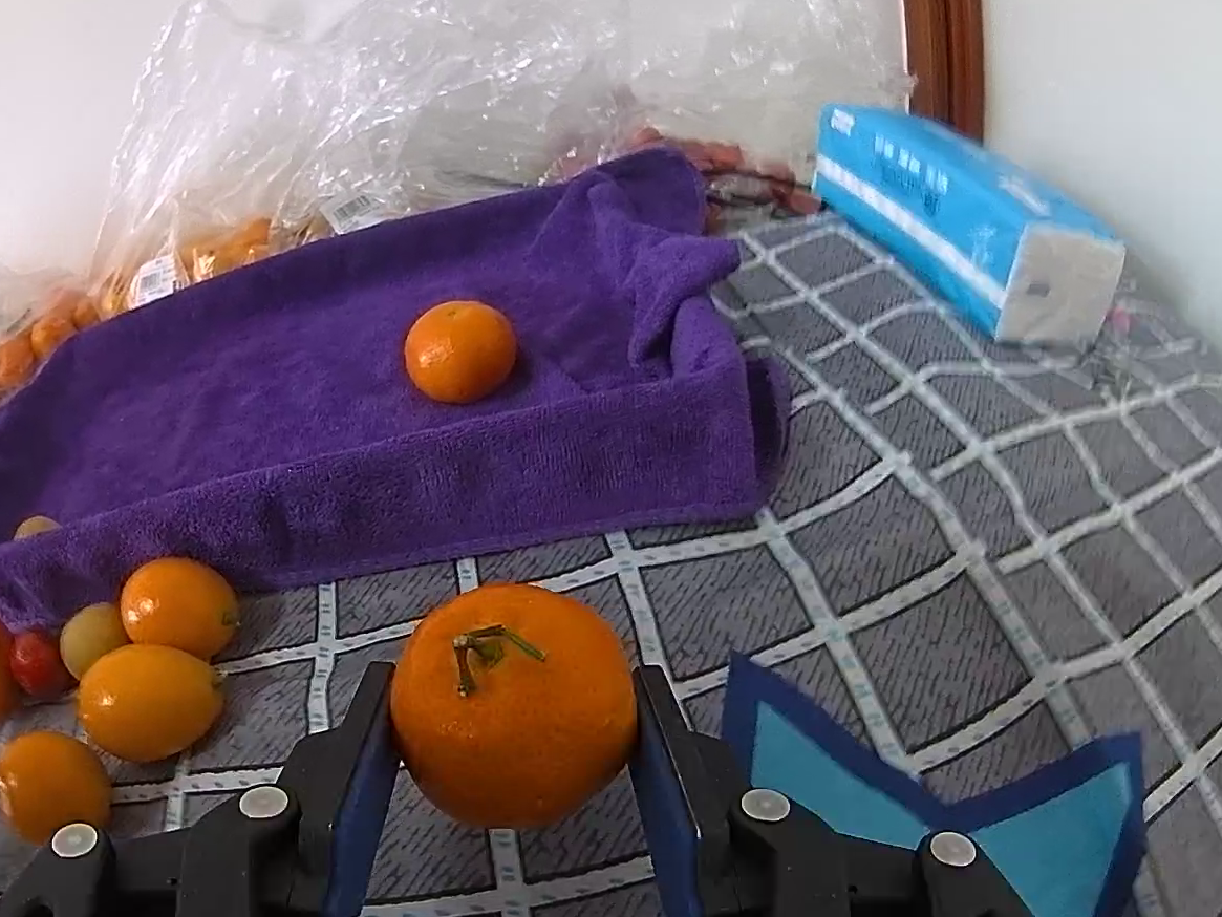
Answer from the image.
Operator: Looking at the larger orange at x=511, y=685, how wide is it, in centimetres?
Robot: Close to 3.8 cm.
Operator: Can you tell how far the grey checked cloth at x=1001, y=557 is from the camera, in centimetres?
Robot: Maybe 13.5 cm.
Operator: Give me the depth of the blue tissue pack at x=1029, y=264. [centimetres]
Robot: Close to 17.1 cm.
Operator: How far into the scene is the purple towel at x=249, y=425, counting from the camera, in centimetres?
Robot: Roughly 25.1 cm from the viewpoint.
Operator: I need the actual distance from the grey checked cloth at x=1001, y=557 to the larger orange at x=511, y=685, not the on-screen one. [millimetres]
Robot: They're about 136 mm apart.
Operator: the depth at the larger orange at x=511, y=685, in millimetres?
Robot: Around 91 mm.
